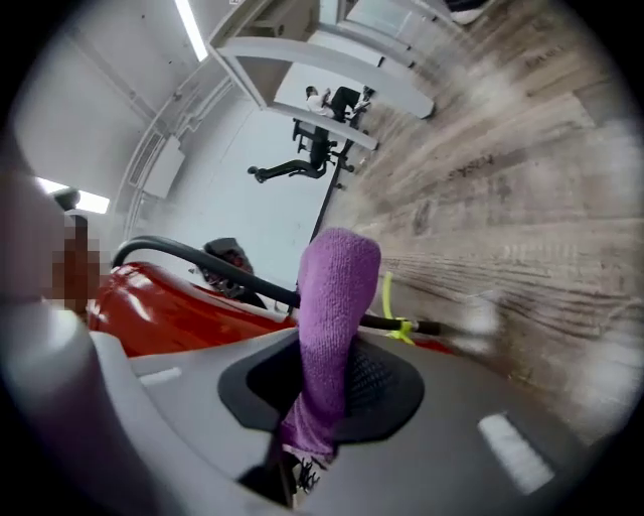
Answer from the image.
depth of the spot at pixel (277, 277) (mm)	2419
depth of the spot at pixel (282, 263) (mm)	2425
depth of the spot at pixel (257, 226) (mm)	2331
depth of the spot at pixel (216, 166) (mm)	2137
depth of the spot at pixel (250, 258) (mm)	2327
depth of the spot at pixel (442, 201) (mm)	245
